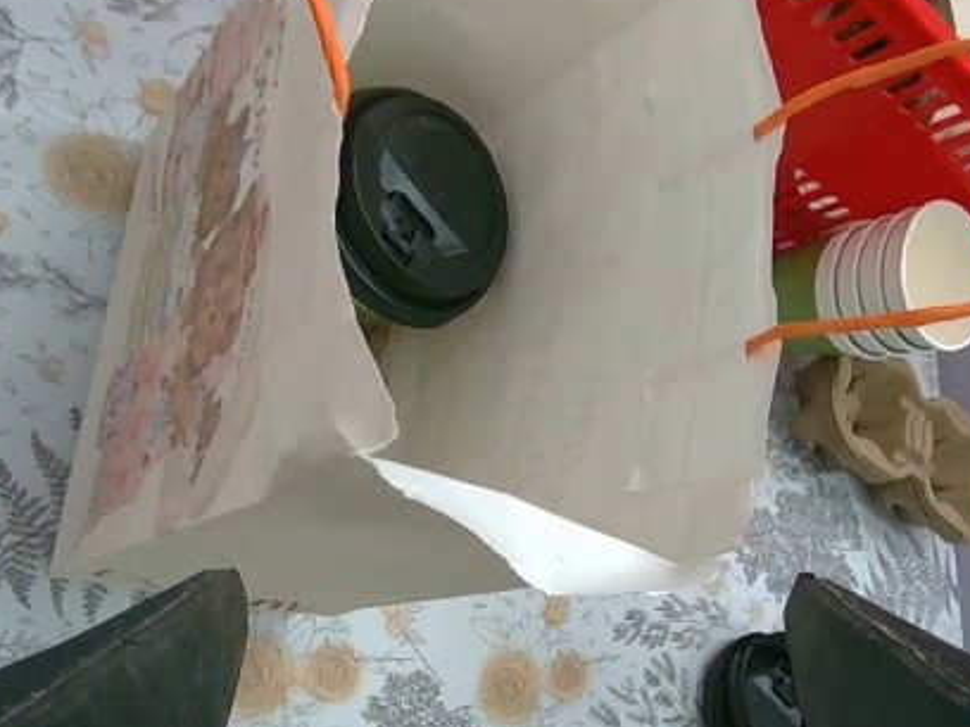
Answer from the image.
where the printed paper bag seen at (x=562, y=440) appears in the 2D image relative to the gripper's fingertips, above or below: above
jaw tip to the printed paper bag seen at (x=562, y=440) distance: 17.9 centimetres
